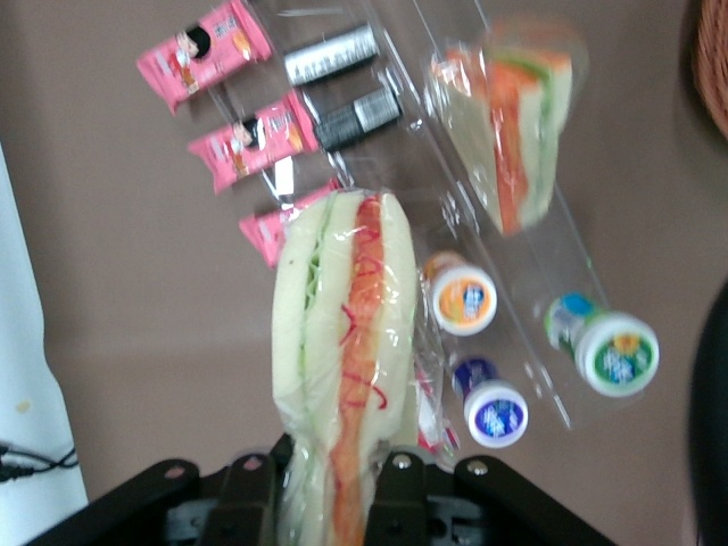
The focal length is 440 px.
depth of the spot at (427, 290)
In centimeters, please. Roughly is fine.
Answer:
Around 42 centimeters
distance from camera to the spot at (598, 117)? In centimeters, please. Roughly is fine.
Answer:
Around 49 centimeters
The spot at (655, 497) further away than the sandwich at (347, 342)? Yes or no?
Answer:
Yes
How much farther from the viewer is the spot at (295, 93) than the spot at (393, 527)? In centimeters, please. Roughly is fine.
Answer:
Around 35 centimeters
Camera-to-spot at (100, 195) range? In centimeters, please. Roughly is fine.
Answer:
Around 51 centimeters
